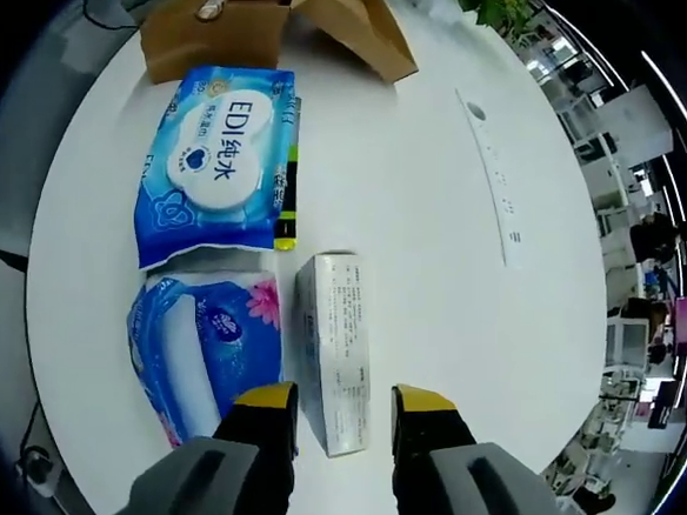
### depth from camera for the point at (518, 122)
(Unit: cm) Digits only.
36.2

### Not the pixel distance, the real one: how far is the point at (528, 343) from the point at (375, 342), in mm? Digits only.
238

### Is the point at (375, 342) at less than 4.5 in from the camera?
No.

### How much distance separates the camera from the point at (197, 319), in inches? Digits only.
4.1

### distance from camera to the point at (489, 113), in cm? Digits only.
32.5

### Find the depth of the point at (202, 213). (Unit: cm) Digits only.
14.0

